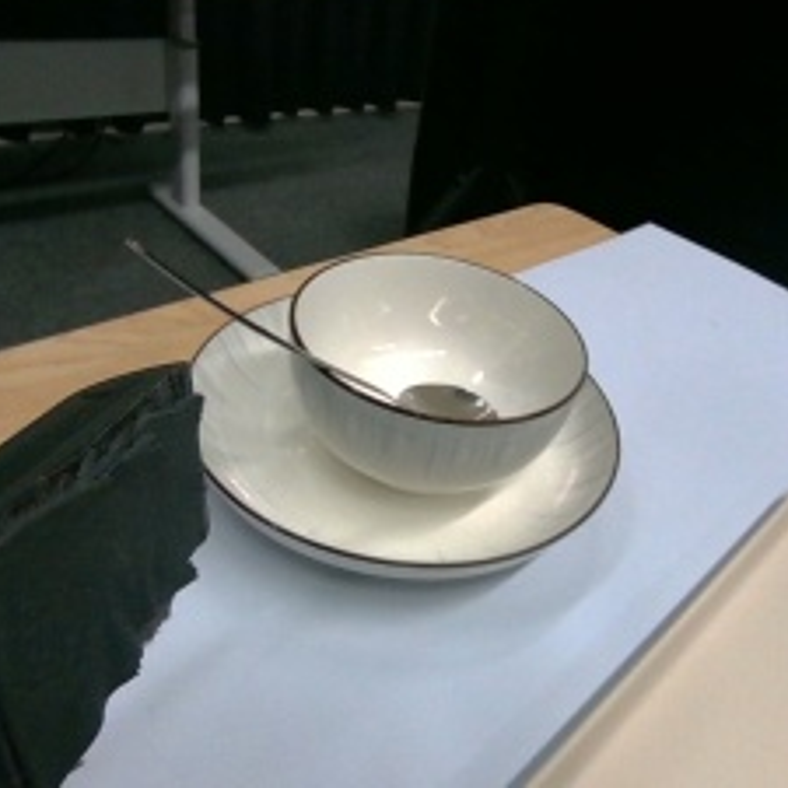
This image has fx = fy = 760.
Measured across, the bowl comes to 108 mm.
